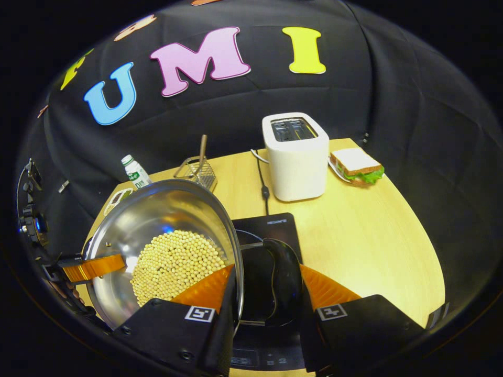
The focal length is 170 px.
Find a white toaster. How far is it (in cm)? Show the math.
Pixel: (296, 137)
Edge pixels: (268, 159), (328, 151)
Span in the image = sqrt((328 - 268)**2 + (159 - 151)**2) = 61 px
Real span ~ 11.5 cm
Distance from the camera = focal length * real span / span in the image = 170 * 11.5 / 61 = 32.0 cm
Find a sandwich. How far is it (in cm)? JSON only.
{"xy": [359, 168], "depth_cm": 36.1}
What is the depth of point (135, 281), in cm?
16.3
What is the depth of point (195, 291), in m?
0.082
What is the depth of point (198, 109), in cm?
58.4
